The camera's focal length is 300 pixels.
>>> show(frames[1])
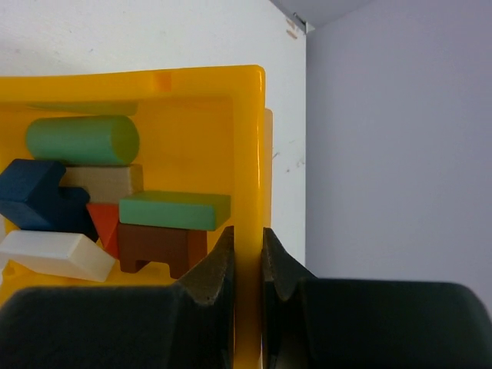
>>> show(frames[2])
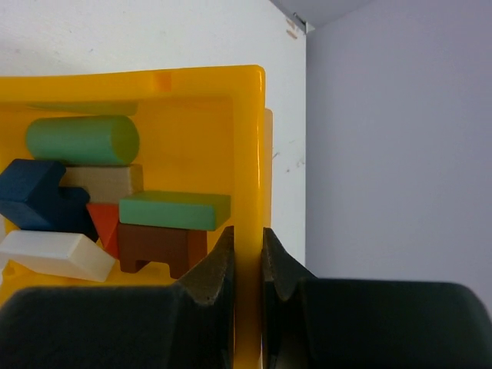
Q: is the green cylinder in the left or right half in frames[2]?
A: Left.
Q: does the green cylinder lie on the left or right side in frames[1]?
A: Left.
